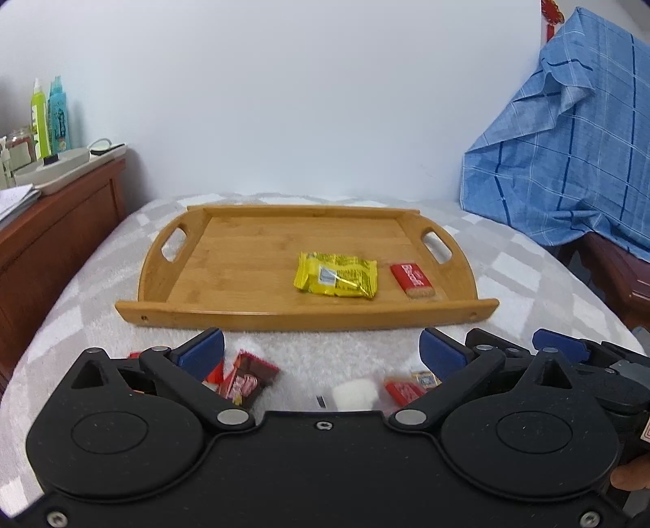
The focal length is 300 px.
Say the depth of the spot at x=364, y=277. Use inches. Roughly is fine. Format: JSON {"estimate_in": 12}
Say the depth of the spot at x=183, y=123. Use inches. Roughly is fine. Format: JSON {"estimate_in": 23}
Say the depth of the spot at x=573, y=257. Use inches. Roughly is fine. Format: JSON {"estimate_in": 25}
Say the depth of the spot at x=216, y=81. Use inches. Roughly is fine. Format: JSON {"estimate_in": 21}
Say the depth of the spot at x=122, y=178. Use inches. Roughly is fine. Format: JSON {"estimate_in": 24}
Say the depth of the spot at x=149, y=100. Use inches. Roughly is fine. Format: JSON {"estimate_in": 21}
